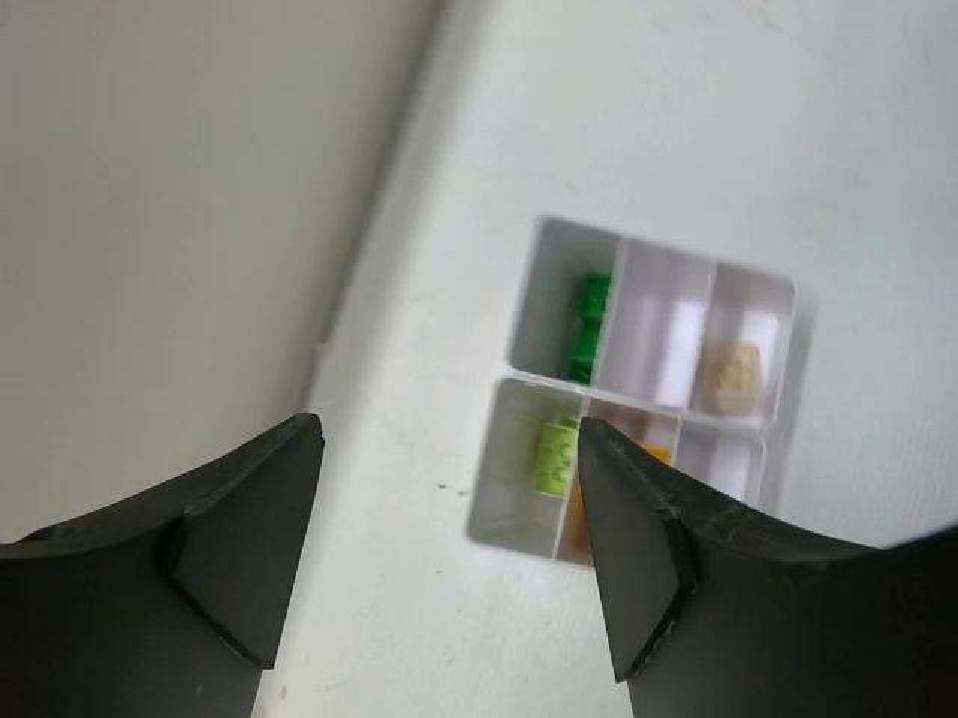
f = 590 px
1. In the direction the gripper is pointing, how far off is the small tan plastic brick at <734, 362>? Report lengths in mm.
168
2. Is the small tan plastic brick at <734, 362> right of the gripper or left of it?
right
